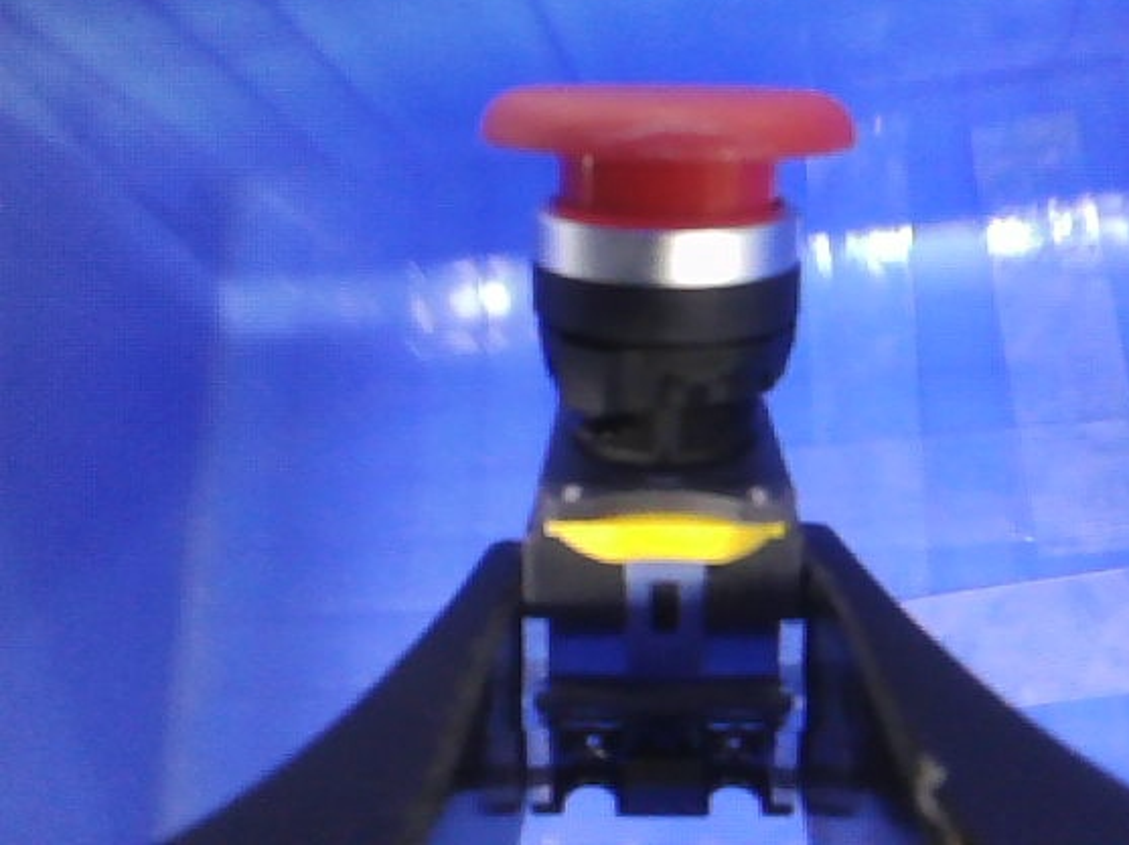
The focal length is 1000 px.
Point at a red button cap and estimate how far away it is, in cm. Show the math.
Position in the image: (669, 157)
Endpoints: (667, 86), (667, 227)
Apparent size = 227 - 86 = 141 px
Physical size ≈ 1.3 cm
Distance from the camera = focal length × physical size / apparent size = 1000 × 1.3 / 141 = 9.2 cm
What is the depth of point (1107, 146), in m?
0.296
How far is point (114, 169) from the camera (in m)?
0.288
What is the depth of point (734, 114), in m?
0.089
